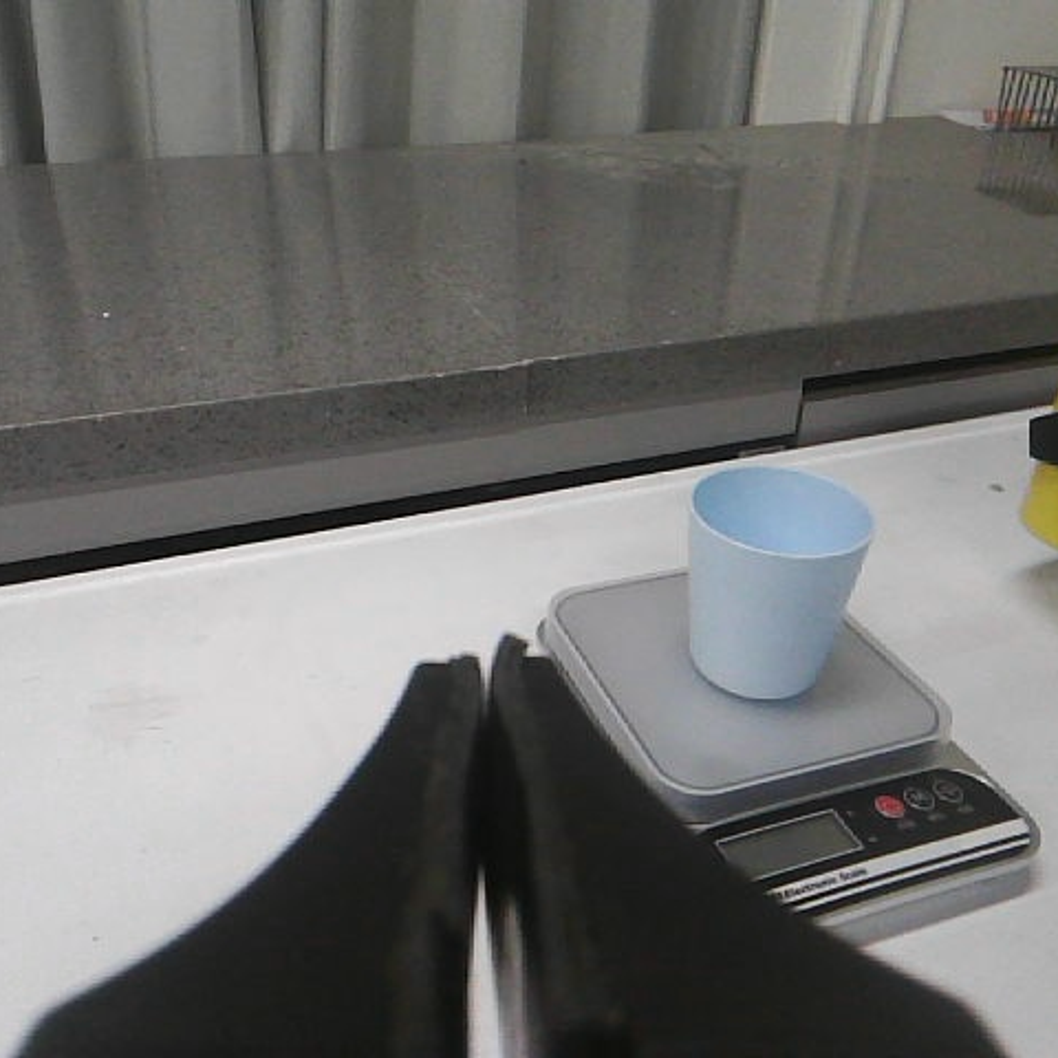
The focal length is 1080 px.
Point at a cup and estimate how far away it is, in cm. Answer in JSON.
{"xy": [781, 611], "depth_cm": 44.1}
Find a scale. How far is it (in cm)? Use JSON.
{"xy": [836, 794], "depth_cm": 44.8}
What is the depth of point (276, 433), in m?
0.62
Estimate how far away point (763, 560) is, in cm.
42.8
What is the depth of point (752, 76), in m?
1.31
